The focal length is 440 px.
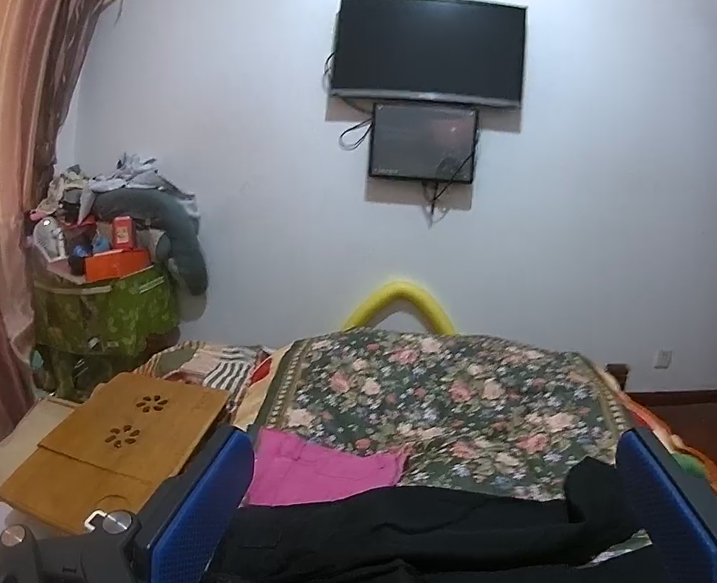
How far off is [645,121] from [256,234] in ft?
5.669

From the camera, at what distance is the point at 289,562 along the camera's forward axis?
421 millimetres

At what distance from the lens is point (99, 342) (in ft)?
4.927

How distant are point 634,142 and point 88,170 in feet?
8.372

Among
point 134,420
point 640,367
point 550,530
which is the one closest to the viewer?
point 550,530

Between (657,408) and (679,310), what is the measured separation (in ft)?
1.657

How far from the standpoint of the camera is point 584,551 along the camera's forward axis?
0.397 meters

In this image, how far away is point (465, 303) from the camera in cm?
175.5

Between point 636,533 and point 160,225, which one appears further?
point 160,225

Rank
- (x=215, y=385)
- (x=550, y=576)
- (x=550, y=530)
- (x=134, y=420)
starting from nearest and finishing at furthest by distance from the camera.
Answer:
(x=550, y=576) → (x=550, y=530) → (x=134, y=420) → (x=215, y=385)

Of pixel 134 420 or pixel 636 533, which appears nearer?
pixel 636 533

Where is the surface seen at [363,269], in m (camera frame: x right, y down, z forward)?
(0.021, -0.089, 1.777)

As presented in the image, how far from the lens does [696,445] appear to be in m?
1.371

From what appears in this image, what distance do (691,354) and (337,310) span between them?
1.739 m

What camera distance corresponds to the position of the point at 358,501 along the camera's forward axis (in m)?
0.534

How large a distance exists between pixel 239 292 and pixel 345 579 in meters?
1.605

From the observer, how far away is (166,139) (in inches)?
68.74

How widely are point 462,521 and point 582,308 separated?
1473 millimetres

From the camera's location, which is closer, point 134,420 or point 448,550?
point 448,550

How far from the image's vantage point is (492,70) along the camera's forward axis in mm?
1435

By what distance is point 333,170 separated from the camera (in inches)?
66.56

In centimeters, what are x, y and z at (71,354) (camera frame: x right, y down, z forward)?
(-128.9, 25.9, 160.2)

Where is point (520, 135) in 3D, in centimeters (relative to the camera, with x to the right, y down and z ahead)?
(61.9, -62.7, 154.8)
